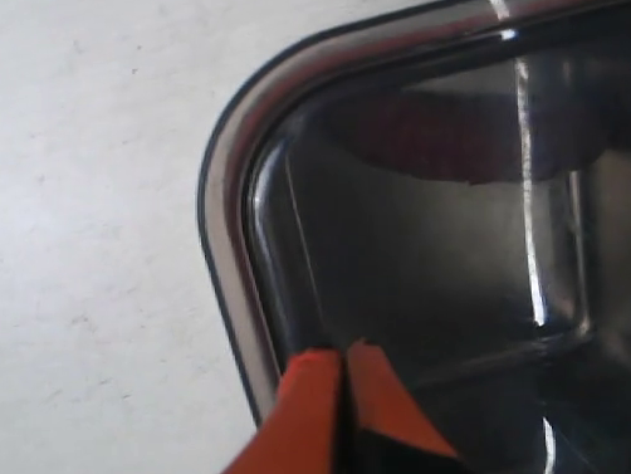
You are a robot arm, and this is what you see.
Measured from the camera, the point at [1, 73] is 0.189m away.
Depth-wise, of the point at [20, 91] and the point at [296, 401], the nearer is the point at [296, 401].
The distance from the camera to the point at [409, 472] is 0.074m.
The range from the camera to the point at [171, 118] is 0.198m.
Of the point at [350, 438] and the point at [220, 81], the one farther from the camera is the point at [220, 81].
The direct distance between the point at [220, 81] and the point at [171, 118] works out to 0.020m.
